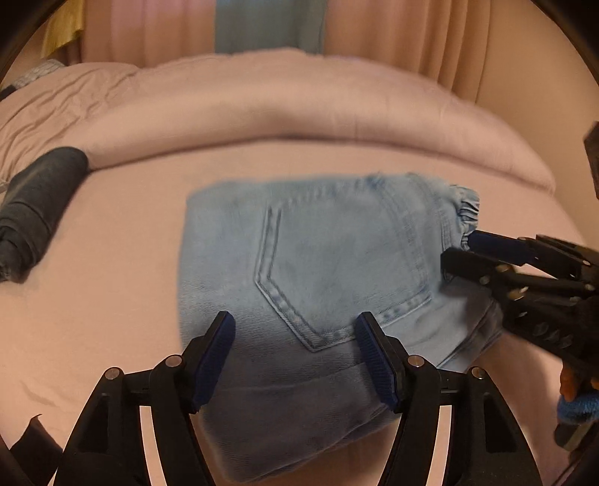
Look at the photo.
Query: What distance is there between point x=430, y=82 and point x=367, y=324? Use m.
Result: Roughly 1.084 m.
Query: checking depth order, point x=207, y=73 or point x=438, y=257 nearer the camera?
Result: Point x=438, y=257.
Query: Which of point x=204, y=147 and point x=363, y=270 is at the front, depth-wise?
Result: Point x=363, y=270.
